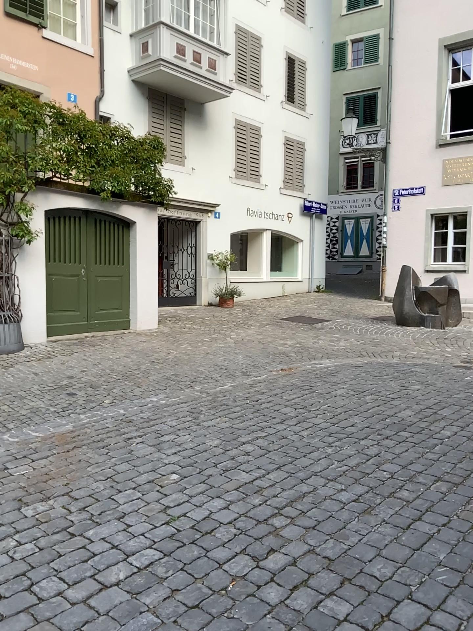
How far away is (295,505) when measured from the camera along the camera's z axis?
3.01 metres

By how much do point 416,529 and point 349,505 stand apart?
1.30ft

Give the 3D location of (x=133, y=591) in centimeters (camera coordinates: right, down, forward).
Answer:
(-44, 118, 223)

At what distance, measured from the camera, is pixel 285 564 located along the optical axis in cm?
242

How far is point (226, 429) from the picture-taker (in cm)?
434

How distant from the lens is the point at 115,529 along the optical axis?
272 centimetres

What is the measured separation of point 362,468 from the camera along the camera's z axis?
11.6 feet

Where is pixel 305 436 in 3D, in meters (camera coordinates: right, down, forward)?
(0.54, 0.98, 4.17)

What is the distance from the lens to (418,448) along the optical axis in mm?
3893

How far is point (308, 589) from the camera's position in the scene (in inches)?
88.5

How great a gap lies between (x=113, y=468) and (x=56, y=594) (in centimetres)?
130

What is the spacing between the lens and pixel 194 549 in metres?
2.54

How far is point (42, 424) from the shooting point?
4438 millimetres

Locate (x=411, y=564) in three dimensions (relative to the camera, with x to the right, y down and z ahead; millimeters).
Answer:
(807, 1163, 2432)

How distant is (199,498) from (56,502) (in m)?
0.82
